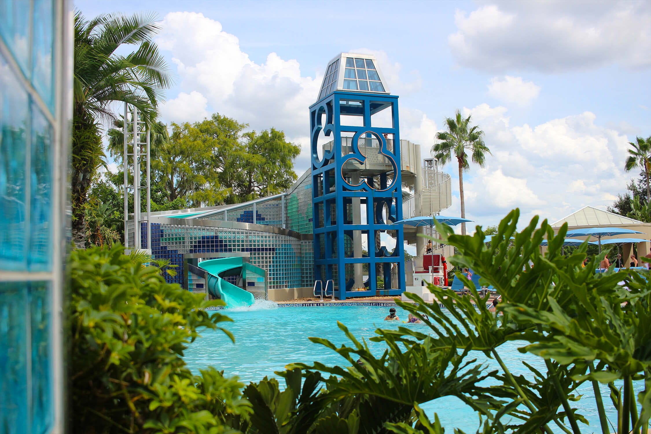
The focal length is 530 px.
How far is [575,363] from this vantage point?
235 centimetres

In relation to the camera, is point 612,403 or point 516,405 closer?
point 516,405

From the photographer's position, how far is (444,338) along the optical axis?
256 cm

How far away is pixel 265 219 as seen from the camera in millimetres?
25406

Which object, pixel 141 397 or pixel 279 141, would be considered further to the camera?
pixel 279 141

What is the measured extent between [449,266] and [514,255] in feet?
87.8

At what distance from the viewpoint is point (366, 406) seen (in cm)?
253

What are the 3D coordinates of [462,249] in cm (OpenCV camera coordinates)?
(52, 12, 202)

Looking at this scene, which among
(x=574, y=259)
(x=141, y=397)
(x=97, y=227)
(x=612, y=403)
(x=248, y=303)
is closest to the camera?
(x=141, y=397)

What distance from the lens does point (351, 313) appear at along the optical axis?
56.2ft

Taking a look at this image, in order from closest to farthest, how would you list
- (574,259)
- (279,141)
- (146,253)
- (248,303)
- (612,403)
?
(574,259) → (612,403) → (146,253) → (248,303) → (279,141)

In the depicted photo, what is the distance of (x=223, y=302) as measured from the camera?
3.53 meters

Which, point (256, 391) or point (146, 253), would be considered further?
point (146, 253)

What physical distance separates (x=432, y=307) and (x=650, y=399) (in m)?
0.89

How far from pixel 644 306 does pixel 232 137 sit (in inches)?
1324

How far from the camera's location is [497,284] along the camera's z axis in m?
2.15

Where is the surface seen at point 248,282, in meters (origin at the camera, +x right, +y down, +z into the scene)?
(-2.91, 2.47, 20.14)

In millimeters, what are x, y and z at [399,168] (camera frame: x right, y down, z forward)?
(2959, -1940, 21359)

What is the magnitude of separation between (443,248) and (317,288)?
18.8 feet

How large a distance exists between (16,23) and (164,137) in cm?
3054

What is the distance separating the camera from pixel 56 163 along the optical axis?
4.48 ft

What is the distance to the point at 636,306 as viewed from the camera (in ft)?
7.30

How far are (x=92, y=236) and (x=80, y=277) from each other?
22283mm
